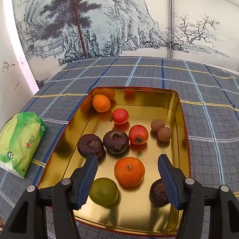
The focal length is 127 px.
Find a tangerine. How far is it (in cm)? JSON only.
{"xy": [129, 171], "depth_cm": 14.6}
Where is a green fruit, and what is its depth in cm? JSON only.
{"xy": [104, 191], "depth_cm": 12.9}
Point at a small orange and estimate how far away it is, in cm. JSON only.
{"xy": [101, 103], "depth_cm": 25.2}
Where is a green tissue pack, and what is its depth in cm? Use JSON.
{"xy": [19, 142], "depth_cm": 17.3}
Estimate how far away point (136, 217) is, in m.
0.131
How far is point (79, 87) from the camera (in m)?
0.368
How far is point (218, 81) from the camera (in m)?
0.362
